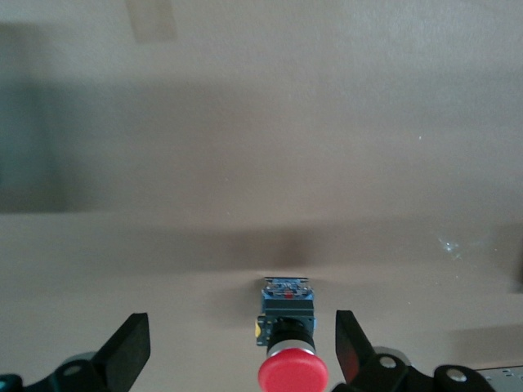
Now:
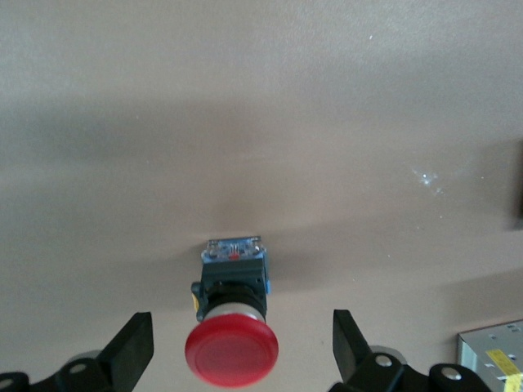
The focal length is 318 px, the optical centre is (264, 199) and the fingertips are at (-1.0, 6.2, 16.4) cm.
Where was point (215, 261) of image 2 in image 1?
[273, 298]
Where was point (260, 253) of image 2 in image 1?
[309, 295]
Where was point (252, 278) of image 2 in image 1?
[305, 318]
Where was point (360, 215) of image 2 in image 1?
[391, 269]
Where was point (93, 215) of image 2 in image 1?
[177, 250]
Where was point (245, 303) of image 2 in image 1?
[302, 340]
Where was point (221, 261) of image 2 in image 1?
[279, 299]
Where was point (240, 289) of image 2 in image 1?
[297, 327]
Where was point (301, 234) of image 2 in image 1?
[341, 280]
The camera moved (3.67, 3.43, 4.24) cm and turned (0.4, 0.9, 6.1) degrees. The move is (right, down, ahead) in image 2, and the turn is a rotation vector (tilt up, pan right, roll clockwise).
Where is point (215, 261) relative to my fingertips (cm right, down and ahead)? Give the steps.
In image 1: (273, 298)
Lens distortion: small
Corrected for the turn = (273, 298) rotated by (-0.4, -0.9, -6.1) degrees = (279, 299)
Shift in x = 279 - 215 = 64 px
Pixels from centre = 279 - 264 = 15 px
Depth = (focal length * move right - pixels from centre * move ahead) / shift = (318 * 3.67 - 15 * 4.24) / 64 = (1167.06 - 63.6) / 64 = 1103.46 / 64 = 17.2 cm
Right of the camera = (x - centre x) * depth / focal length = (215 - 264) * 17.2 / 318 = -2.7 cm
Down from the camera = (y - centre y) * depth / focal length = (261 - 199) * 17.2 / 318 = 3.4 cm
From the fingertips = (right, down, depth) - fingertips = (-2.7, 3.4, 17.2) - (-1.0, 6.2, 16.4) = (-1.7, -2.8, 0.8) cm
Between the fingers? no
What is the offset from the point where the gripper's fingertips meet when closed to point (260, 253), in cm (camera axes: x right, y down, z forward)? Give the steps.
In image 1: (309, 295)
Lens distortion: small
Corrected for the turn = (309, 295) rotated by (-0.4, -0.9, -6.1) degrees = (314, 292)
Shift in x = 314 - 260 = 54 px
Pixels from centre = 314 - 264 = 50 px
Depth = (focal length * move right - pixels from centre * move ahead) / shift = (318 * 3.67 - 50 * 4.24) / 54 = (1167.06 - 212) / 54 = 955.06 / 54 = 17.7 cm
Right of the camera = (x - centre x) * depth / focal length = (260 - 264) * 17.7 / 318 = -0.2 cm
Down from the camera = (y - centre y) * depth / focal length = (253 - 199) * 17.7 / 318 = 3.0 cm
From the fingertips = (right, down, depth) - fingertips = (-0.2, 3.0, 17.7) - (-1.0, 6.2, 16.4) = (0.8, -3.2, 1.3) cm
Between the fingers? no
